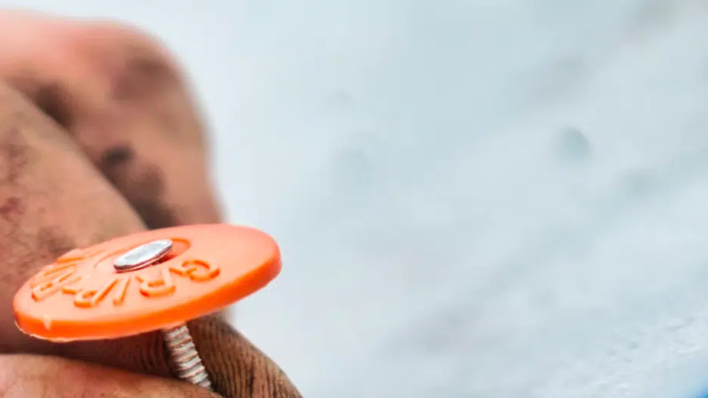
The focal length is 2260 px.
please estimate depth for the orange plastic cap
approx. 0.208 m
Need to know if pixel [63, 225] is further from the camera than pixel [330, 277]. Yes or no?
no
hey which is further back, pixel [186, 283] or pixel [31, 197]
pixel [31, 197]
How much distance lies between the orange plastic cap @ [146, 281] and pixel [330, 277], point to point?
approx. 0.106 m
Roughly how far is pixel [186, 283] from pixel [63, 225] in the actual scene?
approx. 0.055 m
